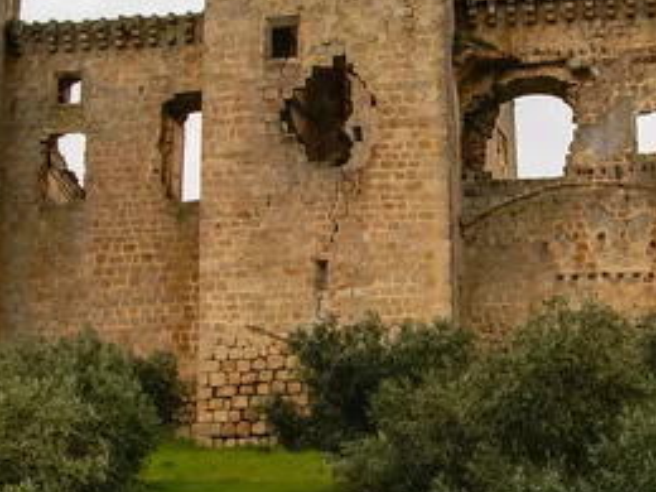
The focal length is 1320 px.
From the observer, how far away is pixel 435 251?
22.9 m

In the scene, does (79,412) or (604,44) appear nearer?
(79,412)

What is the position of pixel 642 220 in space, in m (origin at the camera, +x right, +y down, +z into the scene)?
(5.72, -0.46, 23.92)

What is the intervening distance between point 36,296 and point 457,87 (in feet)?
30.4

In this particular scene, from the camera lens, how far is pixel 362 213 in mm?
23361

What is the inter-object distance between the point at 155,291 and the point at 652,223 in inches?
376

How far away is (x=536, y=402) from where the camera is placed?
1146 cm

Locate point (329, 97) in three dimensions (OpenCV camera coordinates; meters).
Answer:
(0.03, -2.87, 25.40)

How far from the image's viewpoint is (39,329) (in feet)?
85.9

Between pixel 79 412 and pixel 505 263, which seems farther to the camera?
pixel 505 263

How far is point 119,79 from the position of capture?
27244 mm

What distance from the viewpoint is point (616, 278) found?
2377 centimetres

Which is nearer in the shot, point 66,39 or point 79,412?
point 79,412

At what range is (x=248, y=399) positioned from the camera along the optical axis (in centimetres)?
2323

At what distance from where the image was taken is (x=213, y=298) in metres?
23.7

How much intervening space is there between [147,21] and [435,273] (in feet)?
28.4

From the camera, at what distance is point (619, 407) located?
11491mm

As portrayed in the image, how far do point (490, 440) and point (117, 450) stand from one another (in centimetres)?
515

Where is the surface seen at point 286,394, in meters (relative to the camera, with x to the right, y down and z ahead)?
(-0.72, 2.57, 22.99)

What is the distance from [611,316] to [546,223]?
11934 mm

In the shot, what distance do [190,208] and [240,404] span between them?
4.72m
